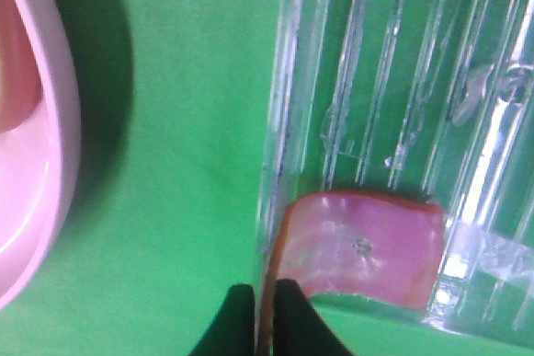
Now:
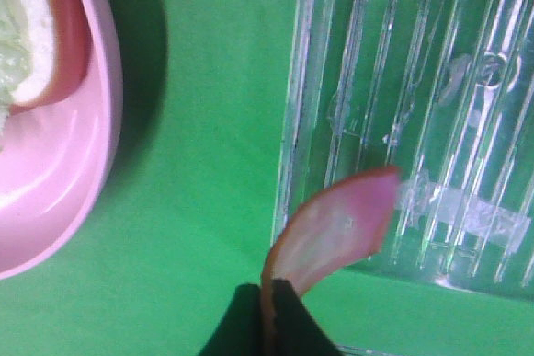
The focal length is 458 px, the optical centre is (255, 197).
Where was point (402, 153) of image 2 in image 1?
[407, 178]
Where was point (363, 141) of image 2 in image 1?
[362, 164]
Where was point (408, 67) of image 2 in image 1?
[417, 79]
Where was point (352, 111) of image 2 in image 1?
[349, 129]
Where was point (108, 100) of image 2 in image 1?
[57, 130]
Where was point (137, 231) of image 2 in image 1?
[108, 271]
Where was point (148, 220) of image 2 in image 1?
[120, 259]
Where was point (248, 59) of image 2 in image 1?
[227, 75]
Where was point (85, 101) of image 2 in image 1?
[39, 128]
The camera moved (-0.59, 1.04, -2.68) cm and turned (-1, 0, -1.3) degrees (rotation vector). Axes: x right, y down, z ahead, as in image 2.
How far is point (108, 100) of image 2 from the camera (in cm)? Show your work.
Match in image 1: (57, 130)
Lens distortion: small
Corrected for the turn = (57, 130) rotated by (1, 0, 1.3) degrees = (58, 117)
Parallax in x = 58 - 108 = -50 px
Pixels from centre = 58 - 255 = -197 px
Depth = (focal length × move right - pixels from centre × move ahead) / parallax = (458 × (-0.59) - (-197) × (-2.68)) / (-50) = (-270.22 - 527.96) / (-50) = -798.18 / (-50) = 16.0 cm
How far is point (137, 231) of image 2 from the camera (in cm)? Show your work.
Match in image 1: (108, 271)
Lens distortion: small
Corrected for the turn = (108, 271) rotated by (1, 0, 1.3) degrees = (107, 259)
Parallax in x = 107 - 137 = -30 px
Pixels from centre = 107 - 255 = -148 px
Depth = (focal length × move right - pixels from centre × move ahead) / parallax = (458 × (-0.59) - (-148) × (-2.68)) / (-30) = (-270.22 - 396.64) / (-30) = -666.86 / (-30) = 22.2 cm
